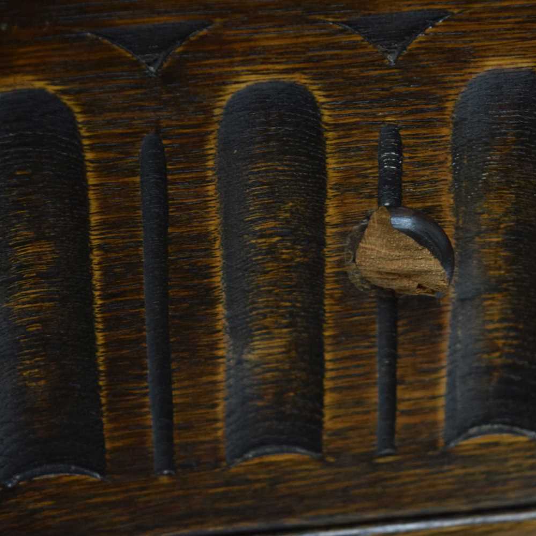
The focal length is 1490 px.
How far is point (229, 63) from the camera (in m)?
0.35
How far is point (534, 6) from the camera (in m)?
0.35
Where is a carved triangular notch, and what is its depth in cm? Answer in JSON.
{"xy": [394, 29], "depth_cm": 34.8}
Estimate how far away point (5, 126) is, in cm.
34.3
